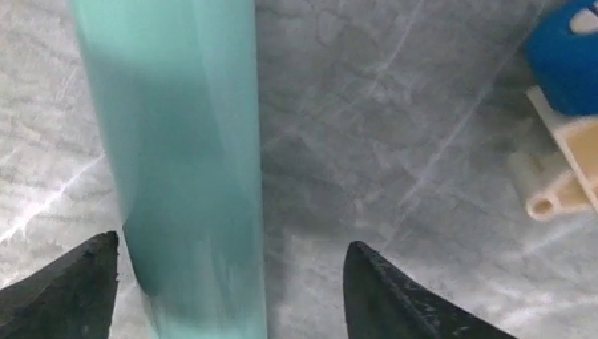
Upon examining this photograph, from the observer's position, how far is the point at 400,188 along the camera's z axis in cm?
14.8

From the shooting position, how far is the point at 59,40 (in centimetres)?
13.2

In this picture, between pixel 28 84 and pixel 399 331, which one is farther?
pixel 28 84

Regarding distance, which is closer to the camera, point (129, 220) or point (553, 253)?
point (129, 220)

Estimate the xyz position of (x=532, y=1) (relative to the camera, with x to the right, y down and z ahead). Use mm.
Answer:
(48, -34, 122)

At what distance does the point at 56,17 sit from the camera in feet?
0.422

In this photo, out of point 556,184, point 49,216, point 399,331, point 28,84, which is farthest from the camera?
point 49,216

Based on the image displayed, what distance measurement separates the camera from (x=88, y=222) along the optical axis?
0.160 meters

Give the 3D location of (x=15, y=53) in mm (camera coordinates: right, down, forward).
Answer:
(-69, -28, 134)

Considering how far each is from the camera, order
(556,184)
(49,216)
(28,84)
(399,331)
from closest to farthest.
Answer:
1. (399,331)
2. (556,184)
3. (28,84)
4. (49,216)

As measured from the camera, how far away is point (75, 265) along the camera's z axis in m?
0.113

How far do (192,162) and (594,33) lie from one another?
75 millimetres

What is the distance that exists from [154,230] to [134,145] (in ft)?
0.070

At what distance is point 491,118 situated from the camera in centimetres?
13.7

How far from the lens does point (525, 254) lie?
157 millimetres

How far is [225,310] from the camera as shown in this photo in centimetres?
13.8

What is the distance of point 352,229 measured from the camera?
0.510ft

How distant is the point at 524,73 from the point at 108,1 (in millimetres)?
89

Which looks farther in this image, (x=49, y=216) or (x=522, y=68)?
(x=49, y=216)

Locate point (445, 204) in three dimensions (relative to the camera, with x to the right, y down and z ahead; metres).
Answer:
(0.037, 0.009, 0.150)

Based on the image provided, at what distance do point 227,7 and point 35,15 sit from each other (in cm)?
5.6

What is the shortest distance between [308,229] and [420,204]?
0.099 ft
